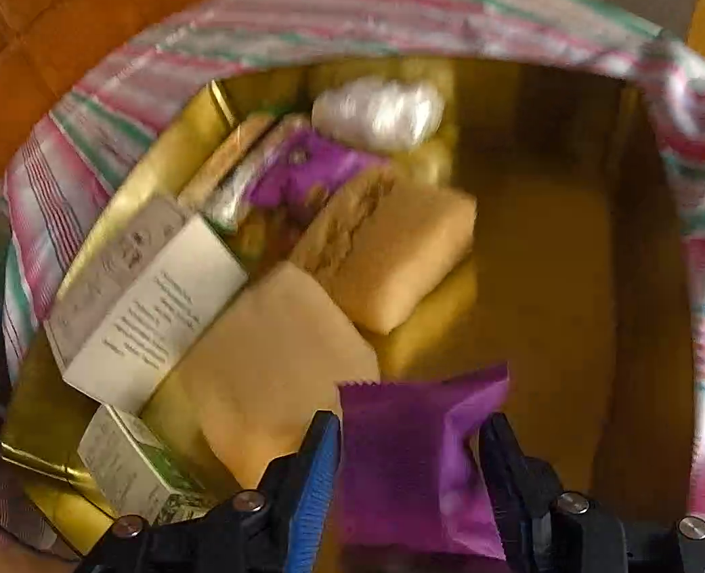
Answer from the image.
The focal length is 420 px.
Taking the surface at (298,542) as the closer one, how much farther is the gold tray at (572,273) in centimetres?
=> Depth difference is 9.9 cm.
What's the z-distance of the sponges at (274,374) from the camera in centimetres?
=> It's 14.3 cm away.
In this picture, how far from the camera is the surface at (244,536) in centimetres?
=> The camera is 6.9 cm from the surface at (244,536).
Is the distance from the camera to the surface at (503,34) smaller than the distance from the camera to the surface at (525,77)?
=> No
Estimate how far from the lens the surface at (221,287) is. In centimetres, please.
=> 19.6 cm from the camera.
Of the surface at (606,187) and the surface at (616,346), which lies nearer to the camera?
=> It looks like the surface at (616,346) is nearer.
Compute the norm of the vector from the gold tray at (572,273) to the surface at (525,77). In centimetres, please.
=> Approximately 10.9 cm.
